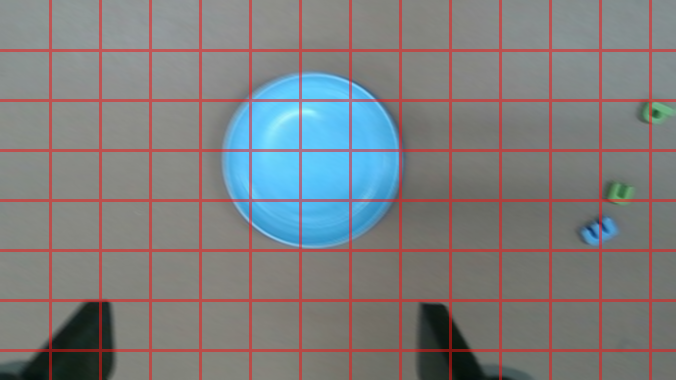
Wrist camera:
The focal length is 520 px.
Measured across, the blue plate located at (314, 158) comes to 20.2 cm.
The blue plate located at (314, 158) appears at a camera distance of 60.7 cm.
